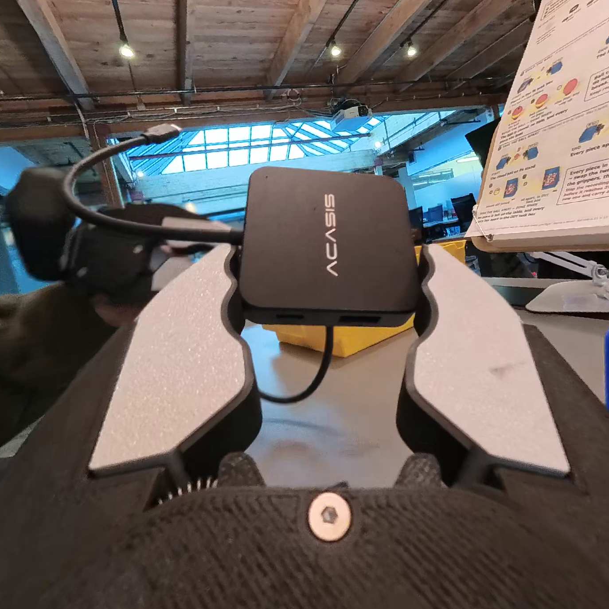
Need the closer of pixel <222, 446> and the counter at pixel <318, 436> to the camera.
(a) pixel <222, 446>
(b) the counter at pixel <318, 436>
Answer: (a) pixel <222, 446>
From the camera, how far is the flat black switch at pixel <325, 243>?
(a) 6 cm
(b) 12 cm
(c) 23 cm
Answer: (b) 12 cm
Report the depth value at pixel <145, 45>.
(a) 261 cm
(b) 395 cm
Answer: (b) 395 cm
